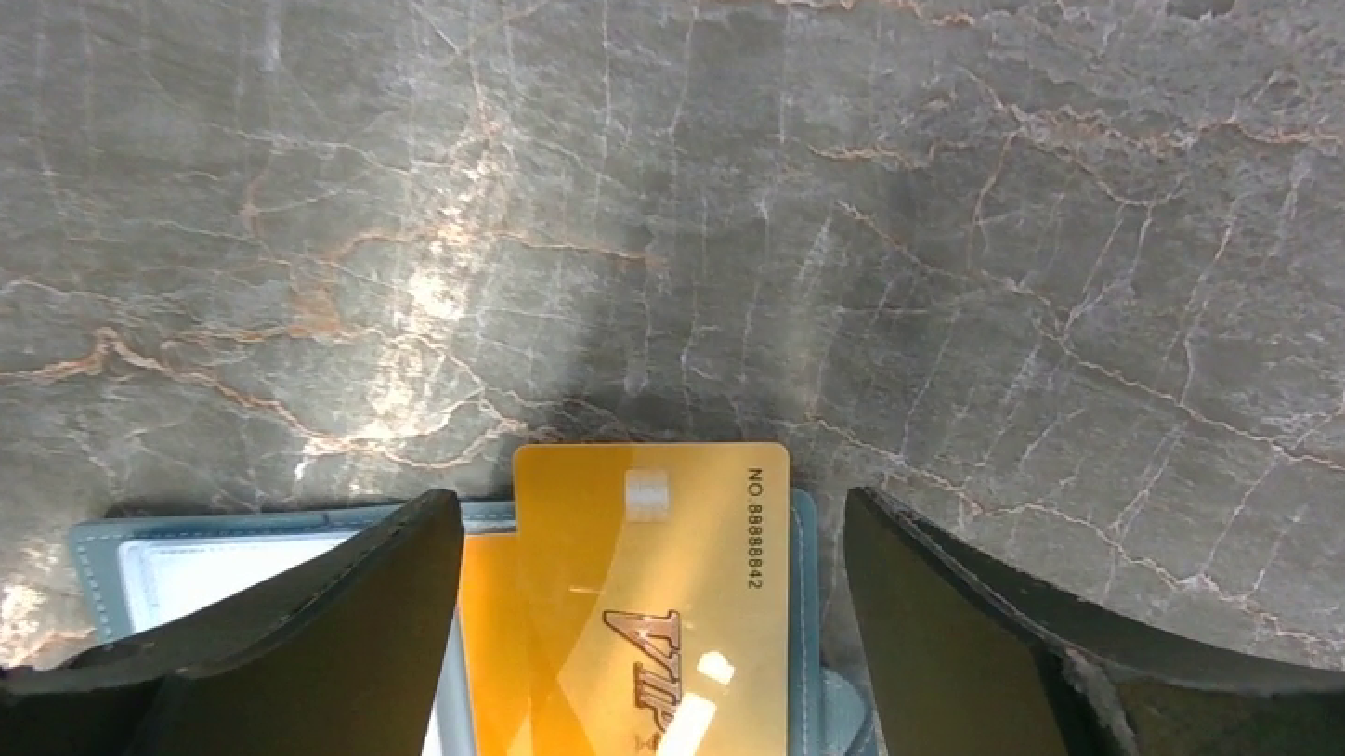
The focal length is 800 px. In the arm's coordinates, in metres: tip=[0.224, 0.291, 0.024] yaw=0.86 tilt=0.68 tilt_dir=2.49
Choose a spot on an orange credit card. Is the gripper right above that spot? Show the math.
Orange credit card: at (649, 521)
Spot straight below the gripper: (654, 499)
Offset right in the image ≈ -0.001 m
Offset up in the image ≈ -0.005 m
Image right, in the arm's axes = (cos(yaw), sin(yaw)) = (cos(0.86), sin(0.86)) = (0.652, 0.758)
Image up, in the arm's axes = (-sin(yaw), cos(yaw)) = (-0.758, 0.652)
Move = offset right × image right + offset up × image up = -0.001 × (0.652, 0.758) + (-0.005) × (-0.758, 0.652) = (0.003, -0.004) m
Goal = tip + move = (0.224, 0.291) + (0.003, -0.004) = (0.227, 0.287) m
Distance to move = √(0.003² + (-0.004)²) = 0.005 m
Lined up (within 0.02 m)? 0.005 < 0.02, so yes
